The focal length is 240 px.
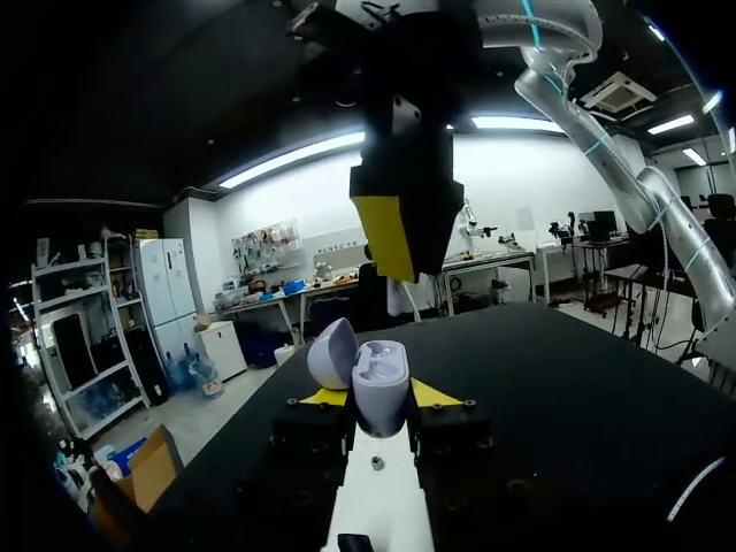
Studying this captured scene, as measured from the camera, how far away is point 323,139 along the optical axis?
2.387 m

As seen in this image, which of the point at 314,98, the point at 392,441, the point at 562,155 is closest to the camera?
the point at 392,441

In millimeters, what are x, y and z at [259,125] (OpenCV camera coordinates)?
(-1703, -2219, 2412)

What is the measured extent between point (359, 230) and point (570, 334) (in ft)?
9.444

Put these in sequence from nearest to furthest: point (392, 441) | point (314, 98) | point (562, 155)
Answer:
point (392, 441)
point (314, 98)
point (562, 155)

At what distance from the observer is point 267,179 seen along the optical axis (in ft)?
10.043

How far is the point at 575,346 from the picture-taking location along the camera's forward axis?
0.319 metres

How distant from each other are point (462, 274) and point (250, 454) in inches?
118.69

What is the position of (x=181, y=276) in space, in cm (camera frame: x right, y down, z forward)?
(-275.9, -17.4, 242.9)

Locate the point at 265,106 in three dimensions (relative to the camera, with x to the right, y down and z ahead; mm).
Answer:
(-1537, -2351, 2166)

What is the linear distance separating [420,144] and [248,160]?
3.520 meters

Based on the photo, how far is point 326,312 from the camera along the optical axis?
8.457 ft

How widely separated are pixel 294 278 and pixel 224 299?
103.9 cm

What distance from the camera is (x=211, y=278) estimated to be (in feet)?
9.592

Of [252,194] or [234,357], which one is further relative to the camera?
[252,194]

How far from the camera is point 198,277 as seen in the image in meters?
2.661

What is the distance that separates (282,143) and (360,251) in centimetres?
181.4

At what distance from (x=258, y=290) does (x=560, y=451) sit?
3.532 metres

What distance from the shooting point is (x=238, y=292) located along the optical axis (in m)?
2.908

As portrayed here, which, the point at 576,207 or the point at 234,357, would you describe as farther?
the point at 576,207

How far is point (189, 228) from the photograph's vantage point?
2.580 meters

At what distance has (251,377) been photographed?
86.82 inches

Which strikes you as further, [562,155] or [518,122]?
[562,155]
